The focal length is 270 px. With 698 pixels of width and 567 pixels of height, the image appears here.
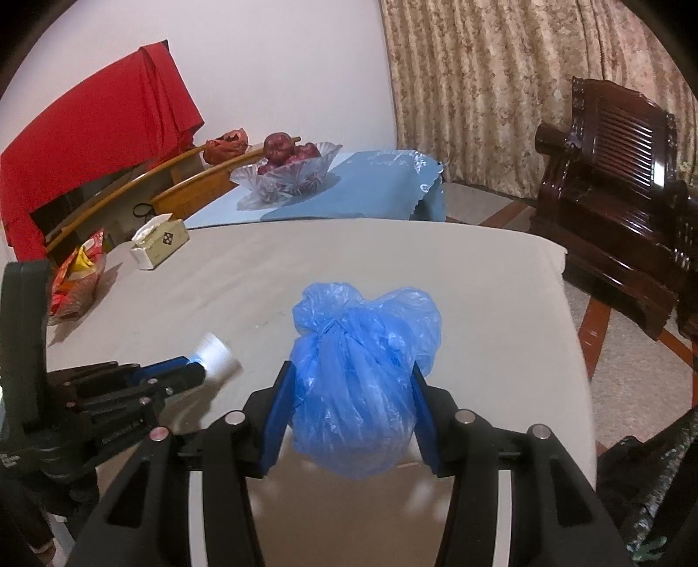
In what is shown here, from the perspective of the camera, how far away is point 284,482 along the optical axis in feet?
0.456

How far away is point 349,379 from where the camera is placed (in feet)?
0.323

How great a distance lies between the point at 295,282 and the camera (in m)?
0.305

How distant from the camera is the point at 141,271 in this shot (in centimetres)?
45.5

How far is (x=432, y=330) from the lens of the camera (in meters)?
0.121

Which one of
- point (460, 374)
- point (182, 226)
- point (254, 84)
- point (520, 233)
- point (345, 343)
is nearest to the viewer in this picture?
point (345, 343)

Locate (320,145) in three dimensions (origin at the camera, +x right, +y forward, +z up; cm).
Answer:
(-7.1, 58.3, 37.4)

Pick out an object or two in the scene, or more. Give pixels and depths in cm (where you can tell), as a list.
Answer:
- red snack packet (76, 279)
- dark wooden chair (619, 183)
- tied blue plastic bag (362, 349): 10.7 cm

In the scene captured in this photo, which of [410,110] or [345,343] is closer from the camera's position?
[345,343]

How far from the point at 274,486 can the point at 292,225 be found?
0.386 meters

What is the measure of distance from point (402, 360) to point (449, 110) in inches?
87.84

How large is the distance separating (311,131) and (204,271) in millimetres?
1686

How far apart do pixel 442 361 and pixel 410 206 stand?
0.533 m

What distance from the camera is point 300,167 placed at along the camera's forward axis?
1.569 ft

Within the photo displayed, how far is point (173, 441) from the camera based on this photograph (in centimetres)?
6.1

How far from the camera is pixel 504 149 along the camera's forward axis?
148.0 centimetres

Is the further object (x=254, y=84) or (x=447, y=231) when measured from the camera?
(x=254, y=84)

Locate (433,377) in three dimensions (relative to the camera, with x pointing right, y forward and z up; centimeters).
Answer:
(6.2, 18.4, -5.9)
